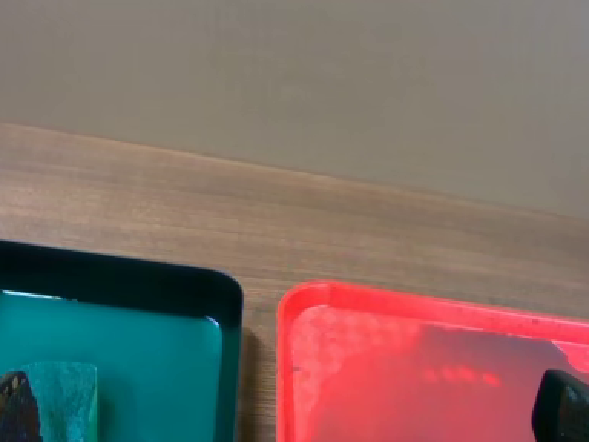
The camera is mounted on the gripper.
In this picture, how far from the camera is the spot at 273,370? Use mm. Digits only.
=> 329
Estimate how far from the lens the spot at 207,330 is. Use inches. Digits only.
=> 14
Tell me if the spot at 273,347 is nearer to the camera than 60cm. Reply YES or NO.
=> YES.
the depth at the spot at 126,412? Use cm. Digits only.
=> 27
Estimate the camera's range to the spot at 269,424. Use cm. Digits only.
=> 29
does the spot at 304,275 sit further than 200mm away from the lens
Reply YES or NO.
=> YES.
